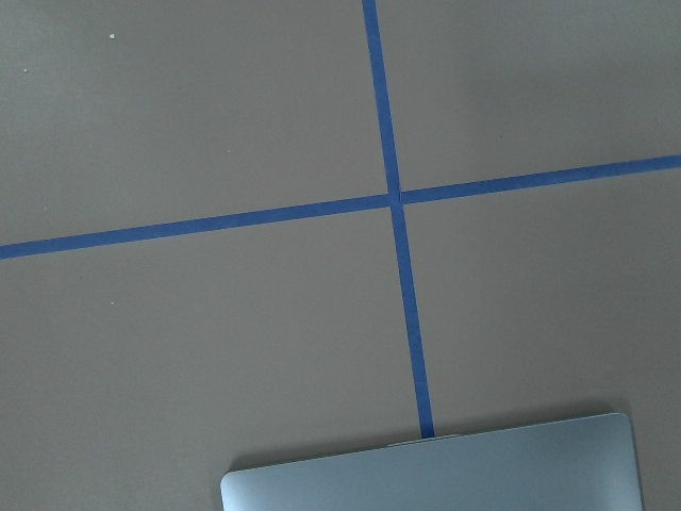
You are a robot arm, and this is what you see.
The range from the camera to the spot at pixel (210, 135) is 366 mm.
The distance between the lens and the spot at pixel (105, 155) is 365 mm.
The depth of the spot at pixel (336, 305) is 367 mm.
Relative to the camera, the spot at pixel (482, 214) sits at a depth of 369 mm.
